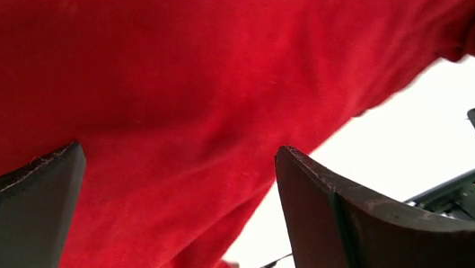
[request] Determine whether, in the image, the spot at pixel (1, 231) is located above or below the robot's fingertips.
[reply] below
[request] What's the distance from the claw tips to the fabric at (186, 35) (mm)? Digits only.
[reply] 49
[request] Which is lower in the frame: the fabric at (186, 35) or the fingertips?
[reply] the fingertips
